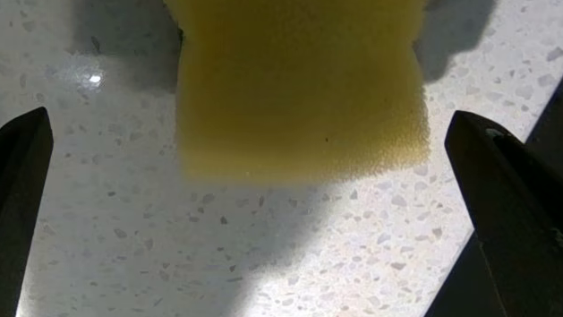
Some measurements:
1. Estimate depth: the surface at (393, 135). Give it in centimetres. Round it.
13 centimetres
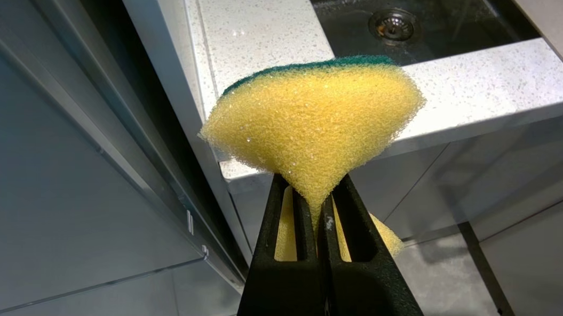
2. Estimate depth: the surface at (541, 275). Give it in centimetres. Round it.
83 centimetres
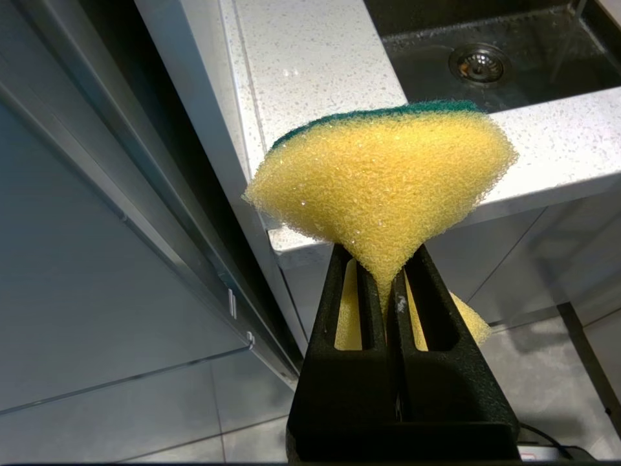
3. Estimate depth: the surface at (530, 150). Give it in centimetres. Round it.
38 centimetres
